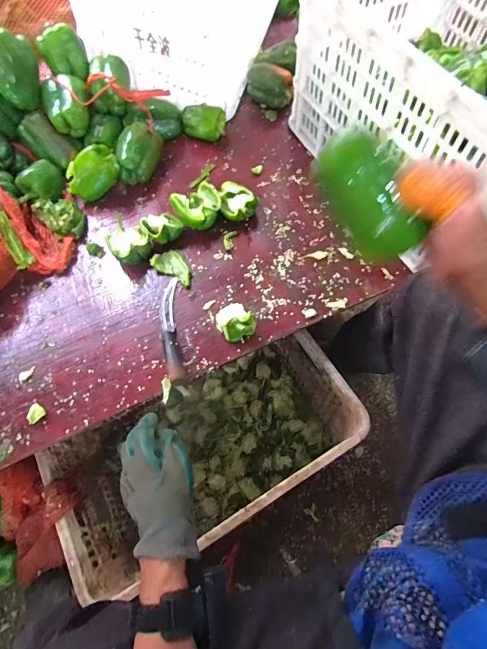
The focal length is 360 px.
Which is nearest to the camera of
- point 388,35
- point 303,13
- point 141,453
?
point 141,453

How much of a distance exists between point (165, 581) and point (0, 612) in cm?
57.8

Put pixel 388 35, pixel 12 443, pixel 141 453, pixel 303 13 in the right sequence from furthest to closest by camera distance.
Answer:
1. pixel 303 13
2. pixel 12 443
3. pixel 388 35
4. pixel 141 453

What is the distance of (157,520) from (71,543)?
245 millimetres

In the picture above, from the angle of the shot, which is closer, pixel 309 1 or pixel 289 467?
pixel 309 1

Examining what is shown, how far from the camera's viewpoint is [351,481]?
2.632ft

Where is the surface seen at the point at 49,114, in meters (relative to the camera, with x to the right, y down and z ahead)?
(-0.366, -0.396, 0.685)

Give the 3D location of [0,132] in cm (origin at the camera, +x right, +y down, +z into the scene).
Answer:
(-46.8, -37.0, 69.9)

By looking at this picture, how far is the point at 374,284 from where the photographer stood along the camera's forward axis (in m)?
0.636

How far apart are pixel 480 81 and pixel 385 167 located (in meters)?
0.478

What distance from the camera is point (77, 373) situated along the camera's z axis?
58.6cm

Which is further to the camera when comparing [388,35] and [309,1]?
[309,1]

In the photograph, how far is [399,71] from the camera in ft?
1.598

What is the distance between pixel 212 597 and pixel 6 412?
40.9 centimetres

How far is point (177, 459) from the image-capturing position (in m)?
0.423

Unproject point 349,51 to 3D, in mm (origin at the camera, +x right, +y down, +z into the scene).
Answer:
(162, -417, 556)

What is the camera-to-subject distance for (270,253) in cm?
67.0

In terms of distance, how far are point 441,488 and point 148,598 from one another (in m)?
0.348

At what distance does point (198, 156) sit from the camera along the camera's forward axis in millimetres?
796

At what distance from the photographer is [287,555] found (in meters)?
0.738

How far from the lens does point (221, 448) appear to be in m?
0.796

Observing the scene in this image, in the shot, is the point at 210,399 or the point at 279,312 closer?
the point at 279,312

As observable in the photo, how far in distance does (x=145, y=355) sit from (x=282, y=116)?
0.613 metres
